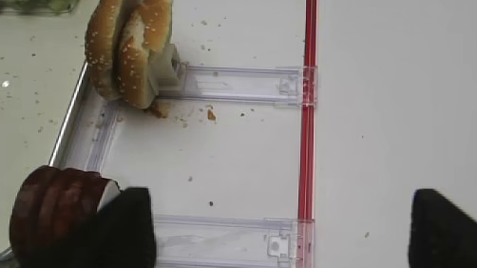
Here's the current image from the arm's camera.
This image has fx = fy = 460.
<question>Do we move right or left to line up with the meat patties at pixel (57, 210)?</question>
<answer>left</answer>
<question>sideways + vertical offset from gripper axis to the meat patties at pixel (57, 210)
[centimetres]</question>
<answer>left 13.0 cm, down 8.8 cm</answer>
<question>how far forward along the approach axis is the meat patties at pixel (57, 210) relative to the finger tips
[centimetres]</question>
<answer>about 13.0 cm</answer>
